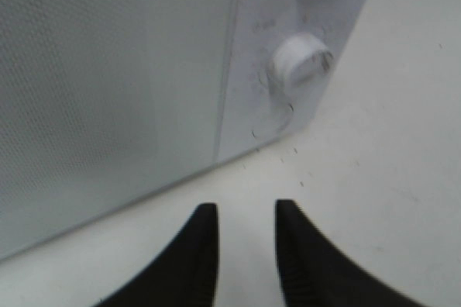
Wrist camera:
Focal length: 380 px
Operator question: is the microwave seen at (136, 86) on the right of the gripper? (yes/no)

no

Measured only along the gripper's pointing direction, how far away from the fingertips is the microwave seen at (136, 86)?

9.0 cm

